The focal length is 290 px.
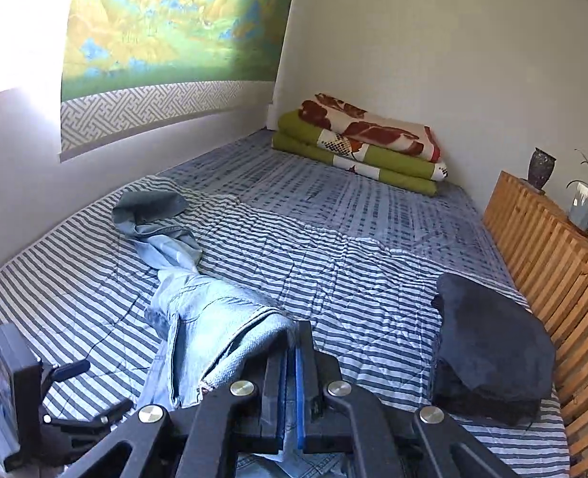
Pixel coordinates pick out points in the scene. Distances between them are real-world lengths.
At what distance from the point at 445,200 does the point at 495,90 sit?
0.824 metres

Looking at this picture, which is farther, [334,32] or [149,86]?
[334,32]

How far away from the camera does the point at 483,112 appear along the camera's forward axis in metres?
1.366

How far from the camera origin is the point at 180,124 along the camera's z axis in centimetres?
103.9

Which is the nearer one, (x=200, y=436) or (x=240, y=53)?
(x=200, y=436)

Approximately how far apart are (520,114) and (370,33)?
3.357 feet

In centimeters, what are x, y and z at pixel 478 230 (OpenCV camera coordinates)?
(79.9, -4.8, 109.4)

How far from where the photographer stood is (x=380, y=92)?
5.020ft

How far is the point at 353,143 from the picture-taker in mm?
1317

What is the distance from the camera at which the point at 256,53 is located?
50.67 inches

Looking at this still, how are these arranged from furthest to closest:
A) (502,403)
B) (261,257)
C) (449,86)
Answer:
(449,86), (261,257), (502,403)

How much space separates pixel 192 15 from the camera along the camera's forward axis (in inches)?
30.15

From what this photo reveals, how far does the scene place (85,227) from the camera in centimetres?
65.6

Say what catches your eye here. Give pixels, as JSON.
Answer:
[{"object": "wooden rail", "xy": [577, 284]}]

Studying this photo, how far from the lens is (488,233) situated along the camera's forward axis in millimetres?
1092

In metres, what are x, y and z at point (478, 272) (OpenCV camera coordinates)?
(0.584, 0.099, 0.794)

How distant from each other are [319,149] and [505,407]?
1.295m

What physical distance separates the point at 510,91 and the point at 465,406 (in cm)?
178.5
